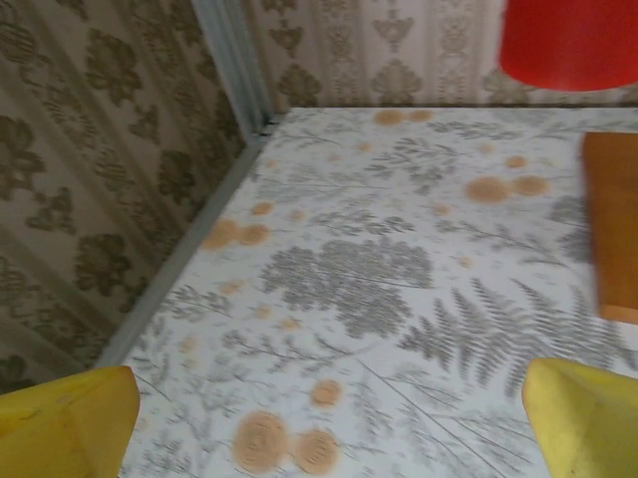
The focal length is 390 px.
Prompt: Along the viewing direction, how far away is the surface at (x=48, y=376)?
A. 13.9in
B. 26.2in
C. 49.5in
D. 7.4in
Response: A. 13.9in

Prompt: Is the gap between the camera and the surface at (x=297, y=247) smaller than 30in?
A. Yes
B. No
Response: A. Yes

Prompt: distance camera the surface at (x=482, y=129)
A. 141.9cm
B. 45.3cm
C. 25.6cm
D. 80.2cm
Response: B. 45.3cm

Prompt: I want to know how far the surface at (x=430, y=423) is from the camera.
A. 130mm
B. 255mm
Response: B. 255mm

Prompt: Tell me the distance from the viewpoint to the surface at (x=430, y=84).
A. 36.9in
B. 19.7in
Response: B. 19.7in

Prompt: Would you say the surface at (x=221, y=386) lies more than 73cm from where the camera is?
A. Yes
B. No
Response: B. No

